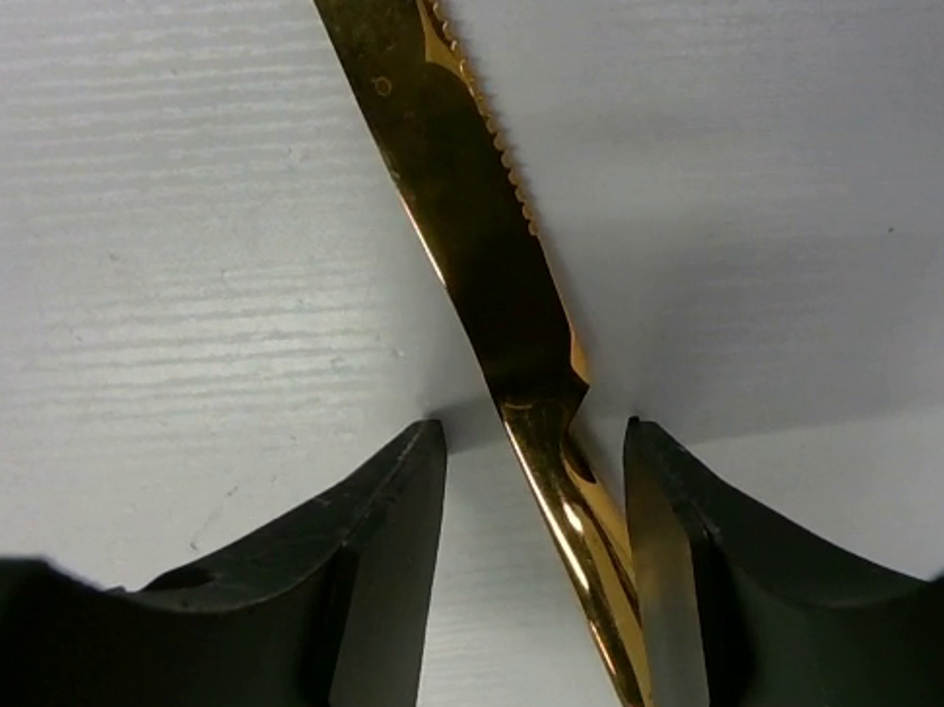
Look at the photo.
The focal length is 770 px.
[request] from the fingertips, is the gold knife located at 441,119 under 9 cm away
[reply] yep
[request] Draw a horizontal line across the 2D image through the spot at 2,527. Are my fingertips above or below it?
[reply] above
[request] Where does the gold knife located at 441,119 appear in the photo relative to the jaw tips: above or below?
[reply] above
